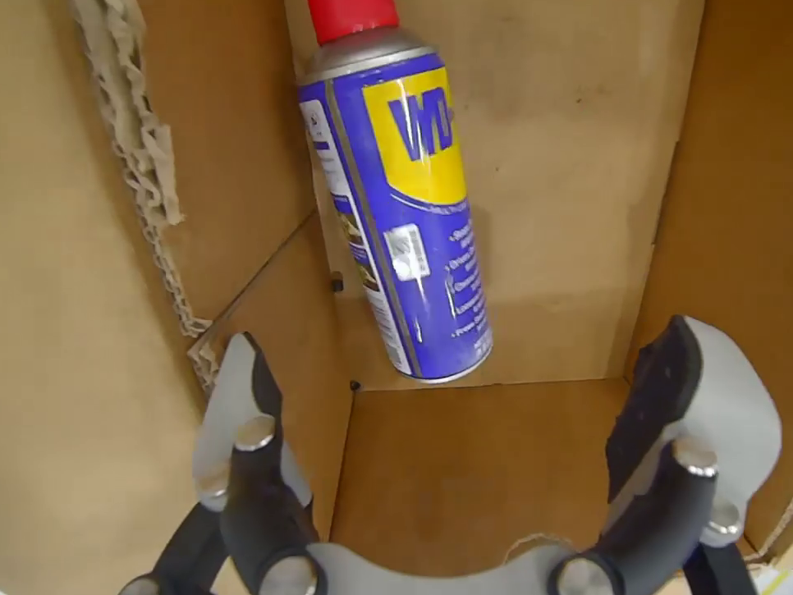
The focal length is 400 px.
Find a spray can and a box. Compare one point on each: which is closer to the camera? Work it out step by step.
Spray can: pixel (374, 88), depth: about 14.8 cm
Box: pixel (750, 117), depth: about 17.6 cm
Comparison: 14.8 < 17.6
Answer: spray can
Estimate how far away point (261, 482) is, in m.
0.073
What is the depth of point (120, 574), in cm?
14.5
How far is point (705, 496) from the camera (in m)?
0.062
